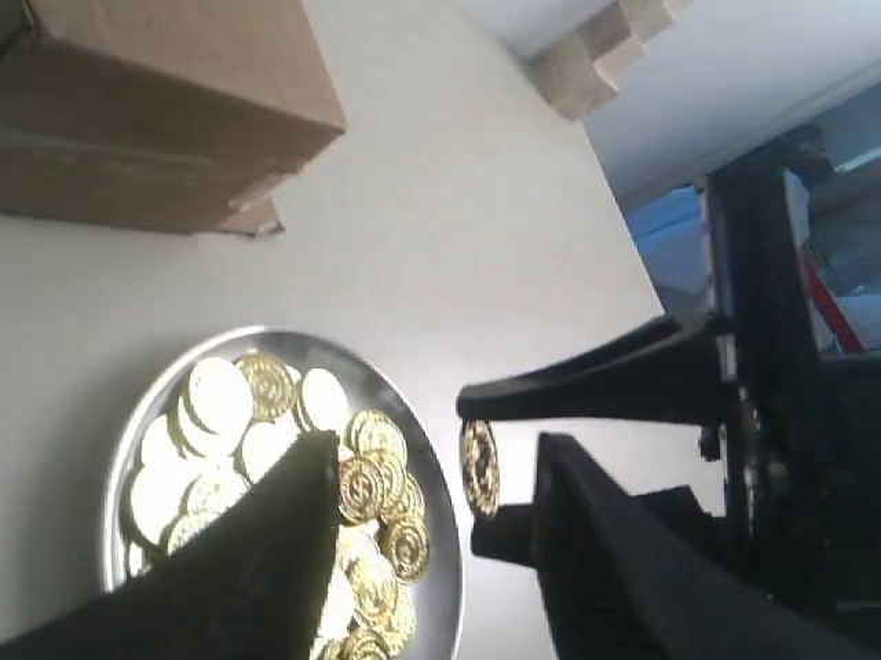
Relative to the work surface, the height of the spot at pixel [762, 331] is twenty-two centimetres.
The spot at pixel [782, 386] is twenty-two centimetres above the work surface.
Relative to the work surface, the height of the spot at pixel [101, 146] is six centimetres.
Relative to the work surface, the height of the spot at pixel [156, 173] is five centimetres.
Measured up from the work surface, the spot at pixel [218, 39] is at ten centimetres.
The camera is twenty-five centimetres above the work surface.
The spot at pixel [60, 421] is zero centimetres above the work surface.
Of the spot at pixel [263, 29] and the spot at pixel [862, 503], the spot at pixel [862, 503] is higher.
